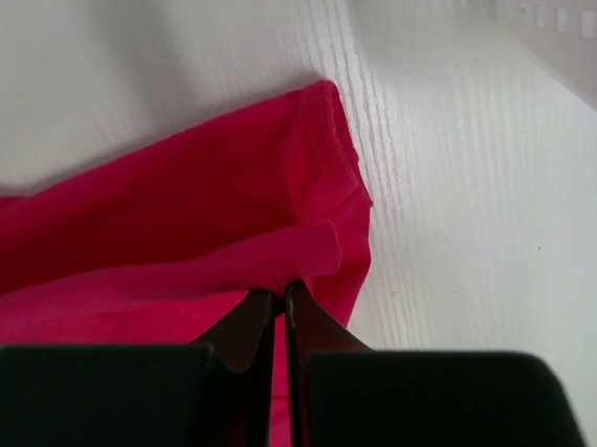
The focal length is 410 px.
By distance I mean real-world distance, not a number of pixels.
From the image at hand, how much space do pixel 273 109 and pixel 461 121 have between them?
3.64 inches

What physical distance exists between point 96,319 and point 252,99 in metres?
0.14

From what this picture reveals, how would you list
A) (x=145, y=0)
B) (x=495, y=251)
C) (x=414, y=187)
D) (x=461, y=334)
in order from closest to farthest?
(x=145, y=0)
(x=414, y=187)
(x=495, y=251)
(x=461, y=334)

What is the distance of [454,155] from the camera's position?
20.8cm

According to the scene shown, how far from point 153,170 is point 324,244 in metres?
0.09

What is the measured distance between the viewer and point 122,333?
8.47 inches

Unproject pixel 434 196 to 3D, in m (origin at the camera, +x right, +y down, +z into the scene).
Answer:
(0.071, -0.014, 0.217)

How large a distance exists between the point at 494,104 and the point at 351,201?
0.274 feet

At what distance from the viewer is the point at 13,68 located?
160 mm

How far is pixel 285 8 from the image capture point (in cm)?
16.6

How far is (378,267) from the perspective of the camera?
0.23m

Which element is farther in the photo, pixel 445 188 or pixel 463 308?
pixel 463 308

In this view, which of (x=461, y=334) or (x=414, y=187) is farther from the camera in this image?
(x=461, y=334)

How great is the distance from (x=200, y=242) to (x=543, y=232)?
19.4 cm

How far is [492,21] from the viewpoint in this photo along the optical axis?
181 millimetres

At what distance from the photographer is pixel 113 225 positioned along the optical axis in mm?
191

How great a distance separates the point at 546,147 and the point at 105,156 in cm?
21.8

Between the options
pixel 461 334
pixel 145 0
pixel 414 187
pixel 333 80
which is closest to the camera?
pixel 145 0

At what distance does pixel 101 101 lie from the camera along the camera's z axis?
17.1 centimetres

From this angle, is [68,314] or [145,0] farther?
[68,314]

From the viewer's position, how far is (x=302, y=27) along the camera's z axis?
17.1cm

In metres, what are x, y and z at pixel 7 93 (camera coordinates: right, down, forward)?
(-0.120, -0.054, 0.164)

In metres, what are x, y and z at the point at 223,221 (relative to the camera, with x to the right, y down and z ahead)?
(-0.036, -0.001, 0.196)
